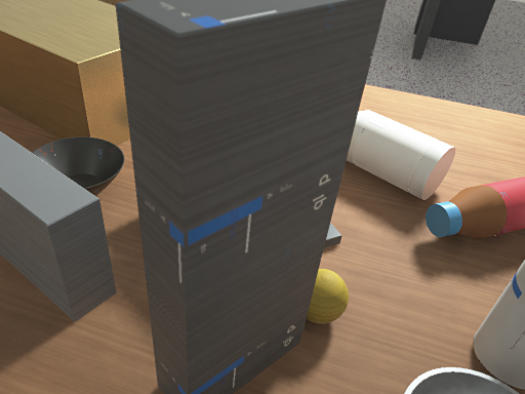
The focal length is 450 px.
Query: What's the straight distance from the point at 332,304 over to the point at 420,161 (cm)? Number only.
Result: 19.8
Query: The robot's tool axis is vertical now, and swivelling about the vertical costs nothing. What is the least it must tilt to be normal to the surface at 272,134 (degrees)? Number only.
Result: 90
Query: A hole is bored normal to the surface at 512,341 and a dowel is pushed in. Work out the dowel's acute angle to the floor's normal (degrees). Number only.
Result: 90
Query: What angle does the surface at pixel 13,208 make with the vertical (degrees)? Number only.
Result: 0
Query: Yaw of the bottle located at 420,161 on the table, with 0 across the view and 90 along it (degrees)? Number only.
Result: 43
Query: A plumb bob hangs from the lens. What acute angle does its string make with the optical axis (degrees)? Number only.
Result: 53
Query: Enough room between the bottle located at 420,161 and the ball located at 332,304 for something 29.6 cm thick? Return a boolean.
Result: false
